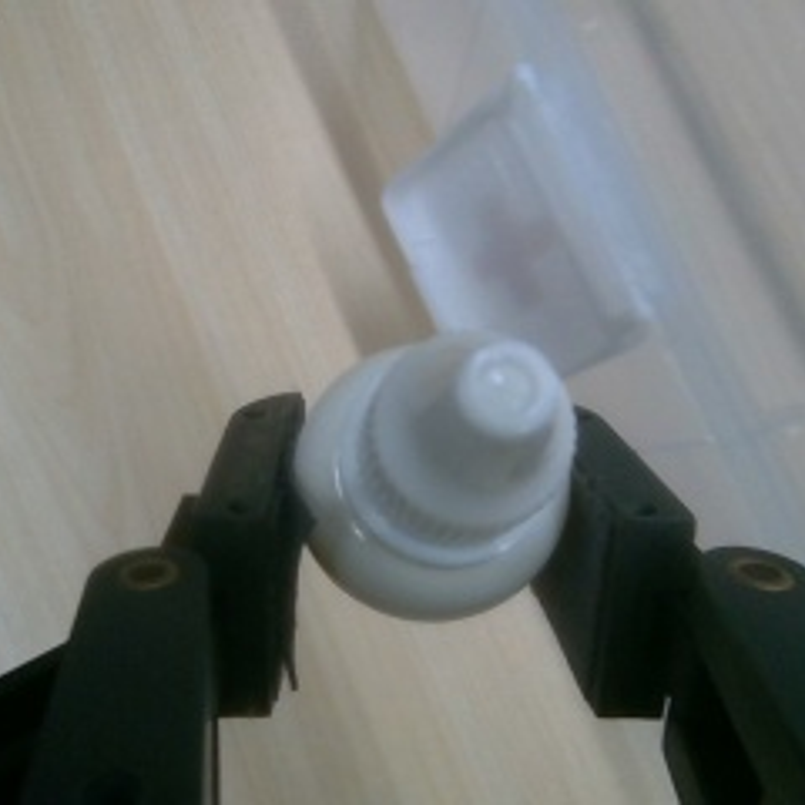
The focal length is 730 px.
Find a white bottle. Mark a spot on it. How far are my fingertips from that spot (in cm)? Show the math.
Where the fingertips would meet: pixel (398, 444), depth: about 11.2 cm
White bottle: pixel (434, 461), depth: about 7.4 cm
Ahead = object depth - fingertip depth = 7.4 - 11.2 = -3.8 cm
Right of the fingertips: about 0.1 cm
Down from the fingertips: about -0.1 cm
Total distance = sqrt(ahead^2 + right^2 + down^2) = sqrt((-3.8)^2 + 0.1^2 + (-0.1)^2) = 3.8 cm
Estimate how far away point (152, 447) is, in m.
0.242
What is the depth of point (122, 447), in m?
0.242
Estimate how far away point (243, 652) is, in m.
0.075
